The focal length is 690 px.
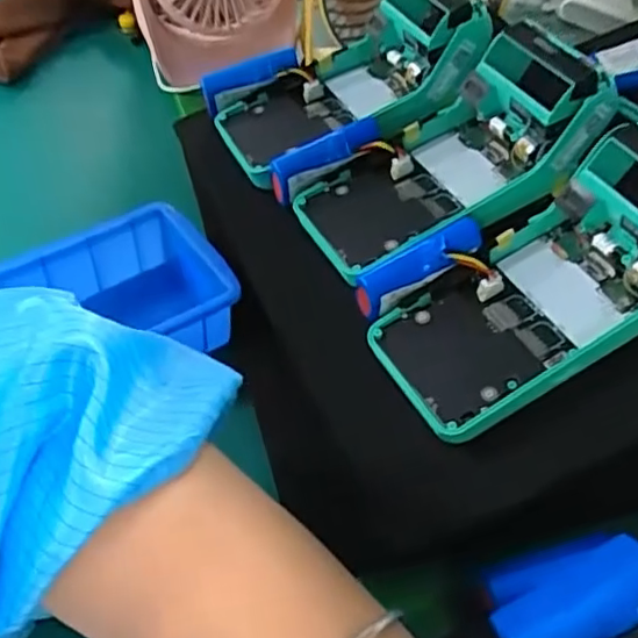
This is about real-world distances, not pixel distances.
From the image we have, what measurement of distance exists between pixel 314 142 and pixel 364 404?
16.0cm

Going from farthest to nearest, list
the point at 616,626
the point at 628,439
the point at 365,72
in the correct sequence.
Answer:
the point at 365,72 > the point at 628,439 > the point at 616,626

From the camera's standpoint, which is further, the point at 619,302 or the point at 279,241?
the point at 279,241

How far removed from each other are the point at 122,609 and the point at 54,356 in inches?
3.21

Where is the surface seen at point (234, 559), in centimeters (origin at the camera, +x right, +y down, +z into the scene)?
(-2.6, 7.3, 20.9)

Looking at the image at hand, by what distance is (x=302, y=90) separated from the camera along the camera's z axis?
470 mm

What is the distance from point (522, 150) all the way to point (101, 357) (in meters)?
0.277

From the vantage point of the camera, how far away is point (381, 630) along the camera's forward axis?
214 millimetres

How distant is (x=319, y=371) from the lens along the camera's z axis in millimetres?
371

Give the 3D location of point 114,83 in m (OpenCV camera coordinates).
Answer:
(-0.195, -0.224, 0.657)

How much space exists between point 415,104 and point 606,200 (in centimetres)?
14.7

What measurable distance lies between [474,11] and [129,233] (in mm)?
250

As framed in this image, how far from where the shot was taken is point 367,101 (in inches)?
18.76

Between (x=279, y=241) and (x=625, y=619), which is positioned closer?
(x=625, y=619)

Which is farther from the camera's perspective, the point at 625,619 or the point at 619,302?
the point at 619,302

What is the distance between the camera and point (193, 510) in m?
0.212

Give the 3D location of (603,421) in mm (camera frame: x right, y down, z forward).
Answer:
(135, 49, 330)

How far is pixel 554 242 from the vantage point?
1.226 feet

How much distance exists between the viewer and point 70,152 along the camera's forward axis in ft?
2.410

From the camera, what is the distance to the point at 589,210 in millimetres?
345

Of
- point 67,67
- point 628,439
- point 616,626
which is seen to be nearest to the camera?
point 616,626

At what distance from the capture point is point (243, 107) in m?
0.470
